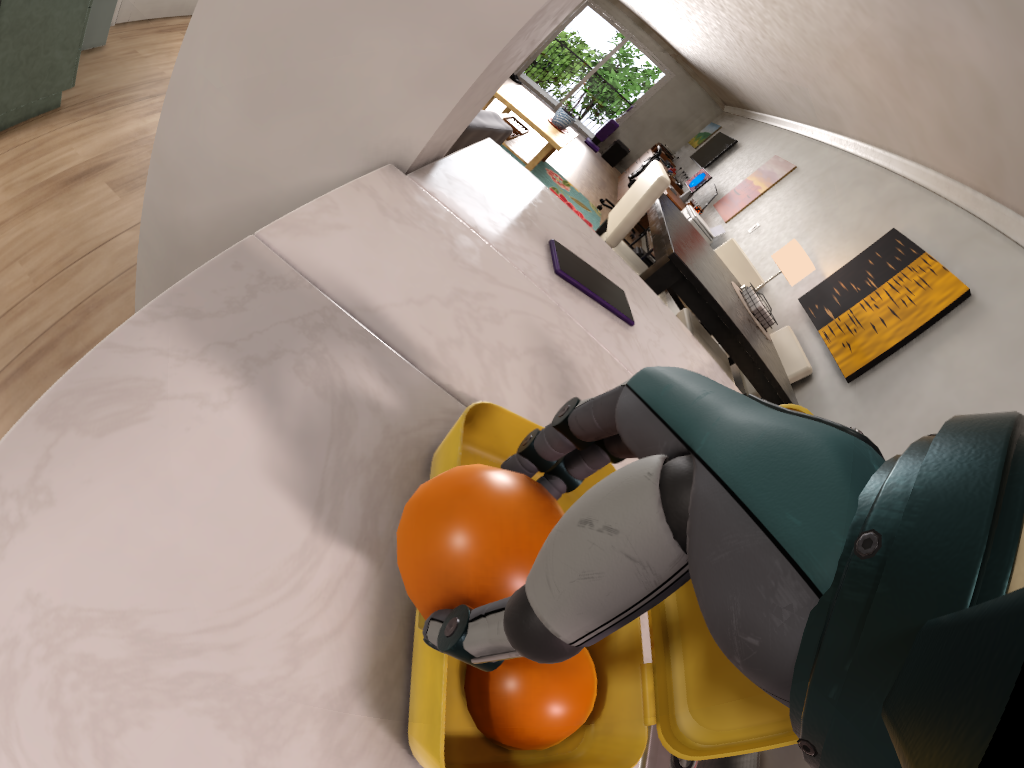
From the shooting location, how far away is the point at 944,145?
1.167 metres

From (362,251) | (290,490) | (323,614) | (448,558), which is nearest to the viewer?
(448,558)

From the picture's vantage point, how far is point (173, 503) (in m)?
0.147

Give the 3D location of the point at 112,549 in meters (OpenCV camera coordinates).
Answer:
(-0.164, 0.068, 0.117)

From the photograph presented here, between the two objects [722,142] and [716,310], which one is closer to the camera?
[716,310]

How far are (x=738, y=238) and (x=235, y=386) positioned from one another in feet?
12.324

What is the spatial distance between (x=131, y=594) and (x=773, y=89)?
5.081 m

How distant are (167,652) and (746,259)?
10.015 feet

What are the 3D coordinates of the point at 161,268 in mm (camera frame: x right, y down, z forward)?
(-622, -205, 584)

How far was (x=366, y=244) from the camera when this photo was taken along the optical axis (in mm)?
319

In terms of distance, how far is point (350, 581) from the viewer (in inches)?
7.31

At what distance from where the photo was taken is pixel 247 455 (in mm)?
183

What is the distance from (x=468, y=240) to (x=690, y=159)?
6891mm

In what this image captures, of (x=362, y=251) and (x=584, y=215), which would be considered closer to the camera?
(x=362, y=251)

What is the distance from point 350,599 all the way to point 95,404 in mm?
154

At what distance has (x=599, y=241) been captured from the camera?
2.330 ft

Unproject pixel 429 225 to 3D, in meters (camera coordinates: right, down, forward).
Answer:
(-0.078, -0.150, 0.391)

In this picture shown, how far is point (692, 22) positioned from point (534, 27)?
5193mm

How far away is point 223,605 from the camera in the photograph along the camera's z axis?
14.0 centimetres

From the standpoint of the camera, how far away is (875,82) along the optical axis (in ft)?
4.557

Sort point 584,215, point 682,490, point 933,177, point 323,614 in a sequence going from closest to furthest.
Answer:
point 682,490 < point 323,614 < point 933,177 < point 584,215

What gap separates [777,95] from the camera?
316.2cm
